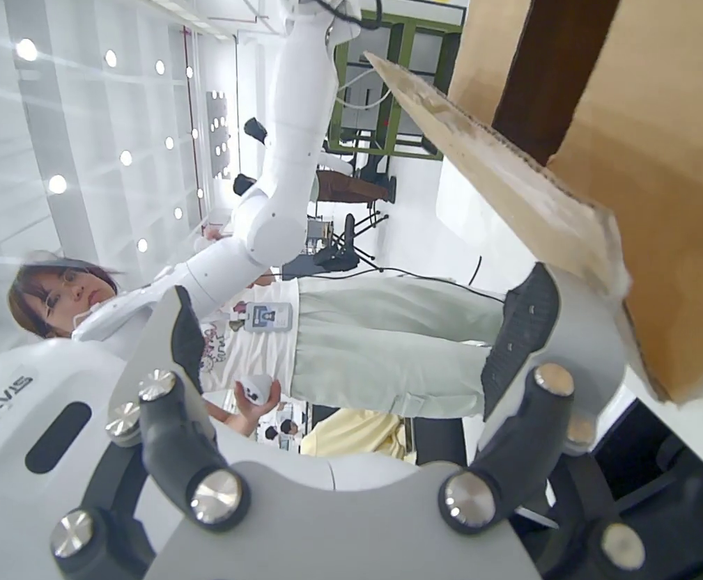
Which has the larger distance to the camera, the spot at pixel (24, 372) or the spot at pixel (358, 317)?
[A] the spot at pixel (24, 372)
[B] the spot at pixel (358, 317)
B
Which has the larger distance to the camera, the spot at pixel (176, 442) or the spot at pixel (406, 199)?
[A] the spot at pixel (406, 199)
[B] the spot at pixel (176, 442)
A
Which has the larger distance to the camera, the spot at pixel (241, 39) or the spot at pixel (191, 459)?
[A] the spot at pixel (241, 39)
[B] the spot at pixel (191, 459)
A
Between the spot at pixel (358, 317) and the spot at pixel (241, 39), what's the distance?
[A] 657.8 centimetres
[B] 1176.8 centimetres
A
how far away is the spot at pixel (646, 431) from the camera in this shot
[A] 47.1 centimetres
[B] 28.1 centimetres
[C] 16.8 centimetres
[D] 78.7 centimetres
A
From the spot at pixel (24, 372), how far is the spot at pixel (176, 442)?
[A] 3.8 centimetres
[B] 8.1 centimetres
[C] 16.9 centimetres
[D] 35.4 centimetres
D
